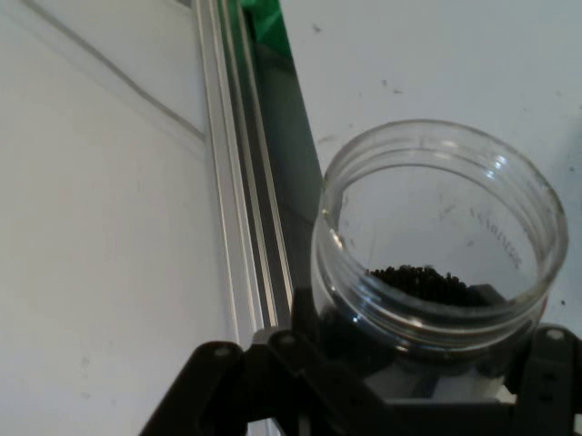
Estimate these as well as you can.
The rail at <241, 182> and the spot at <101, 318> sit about 0.206 meters from each other.
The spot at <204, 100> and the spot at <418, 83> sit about 0.386 meters from each other.
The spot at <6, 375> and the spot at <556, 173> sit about 0.428 meters from each other.
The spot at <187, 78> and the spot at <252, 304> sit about 0.378 meters from each other.
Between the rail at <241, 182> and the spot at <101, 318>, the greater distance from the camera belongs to the rail at <241, 182>.
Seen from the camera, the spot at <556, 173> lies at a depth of 0.331 meters.
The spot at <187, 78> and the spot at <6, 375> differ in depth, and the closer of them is the spot at <6, 375>.
